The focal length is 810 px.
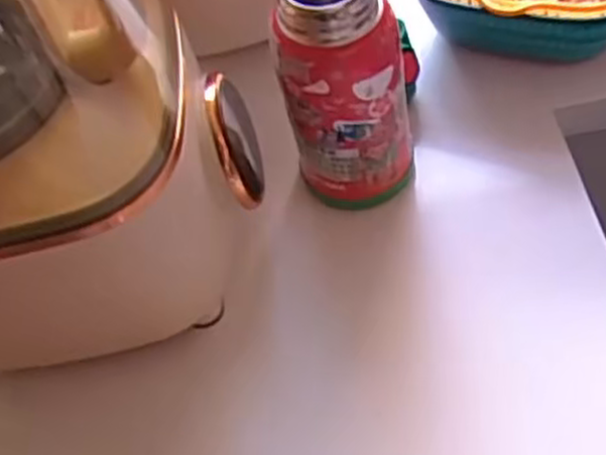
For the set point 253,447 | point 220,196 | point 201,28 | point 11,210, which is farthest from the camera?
point 253,447

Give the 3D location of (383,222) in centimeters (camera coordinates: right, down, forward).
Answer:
(6.2, -0.4, 62.1)

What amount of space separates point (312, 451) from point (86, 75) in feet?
1.33

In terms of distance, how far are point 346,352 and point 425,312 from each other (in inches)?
3.05

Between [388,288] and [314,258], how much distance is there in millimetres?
65

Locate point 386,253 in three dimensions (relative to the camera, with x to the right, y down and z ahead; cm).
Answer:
(6.6, 2.1, 63.7)

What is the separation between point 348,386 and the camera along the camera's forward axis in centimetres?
69.4

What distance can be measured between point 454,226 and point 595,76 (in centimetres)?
17.1

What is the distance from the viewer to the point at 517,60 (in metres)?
0.64

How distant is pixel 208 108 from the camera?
51.0cm

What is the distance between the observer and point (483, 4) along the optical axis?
57.3 centimetres

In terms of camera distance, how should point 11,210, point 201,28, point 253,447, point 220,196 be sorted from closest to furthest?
point 11,210 < point 220,196 < point 201,28 < point 253,447

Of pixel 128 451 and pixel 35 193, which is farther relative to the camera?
pixel 128 451

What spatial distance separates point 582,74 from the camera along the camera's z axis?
2.059 ft

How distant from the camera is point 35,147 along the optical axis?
0.42 meters

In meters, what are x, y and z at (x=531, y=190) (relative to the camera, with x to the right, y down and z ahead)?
(0.168, -0.027, 0.580)

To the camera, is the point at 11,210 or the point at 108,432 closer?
the point at 11,210

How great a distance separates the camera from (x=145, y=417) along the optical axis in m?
0.70

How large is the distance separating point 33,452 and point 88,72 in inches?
14.48

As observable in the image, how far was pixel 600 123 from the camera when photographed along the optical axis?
0.64 m

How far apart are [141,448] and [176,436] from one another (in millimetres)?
30

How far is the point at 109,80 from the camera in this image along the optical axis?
45.0cm

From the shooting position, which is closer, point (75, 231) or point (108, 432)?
point (75, 231)
